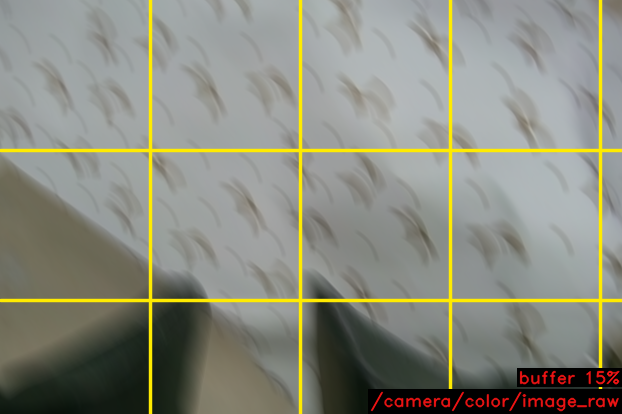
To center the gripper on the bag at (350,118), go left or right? Right.
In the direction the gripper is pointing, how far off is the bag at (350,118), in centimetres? Around 7.8 centimeters.
